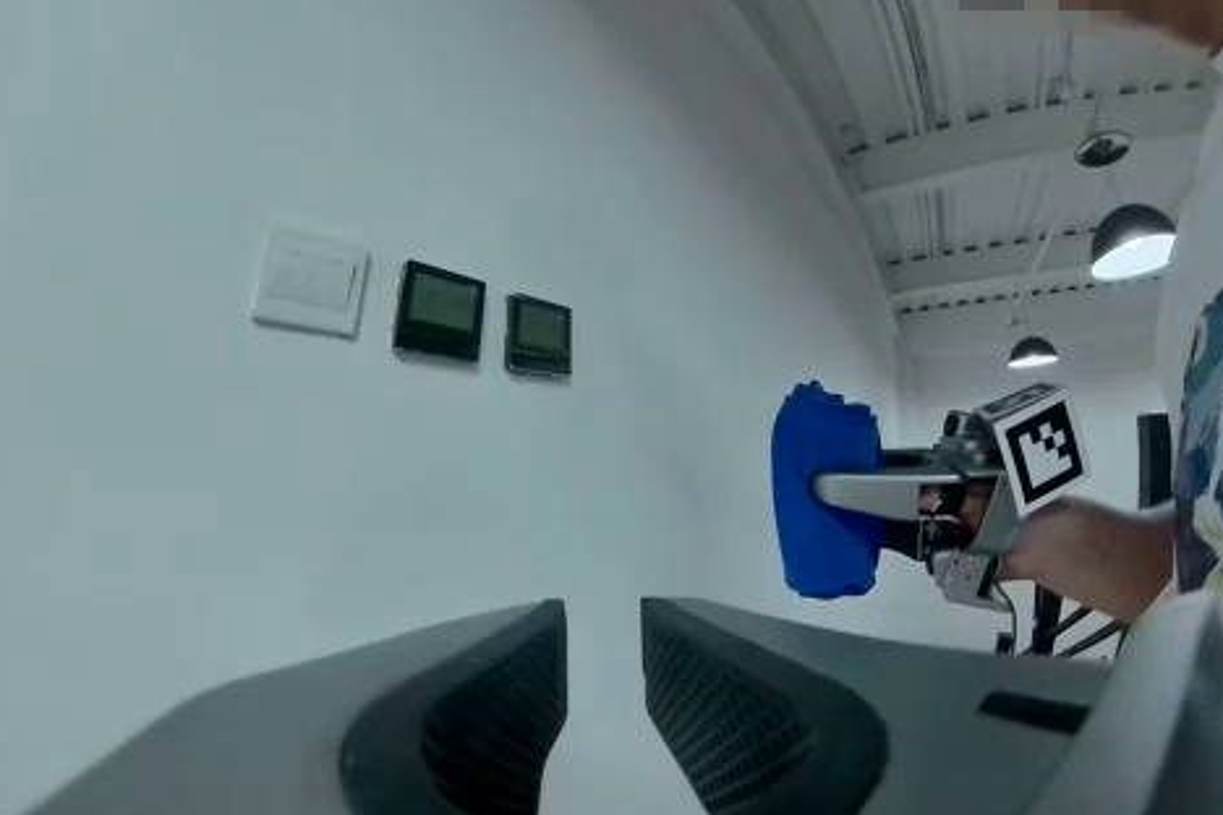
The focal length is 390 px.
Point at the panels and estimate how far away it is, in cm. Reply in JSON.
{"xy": [442, 309], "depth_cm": 38.3}
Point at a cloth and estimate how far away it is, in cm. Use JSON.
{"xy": [814, 547], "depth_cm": 25.2}
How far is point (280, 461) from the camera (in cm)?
28.3
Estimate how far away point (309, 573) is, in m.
0.286
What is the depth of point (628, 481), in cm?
55.9
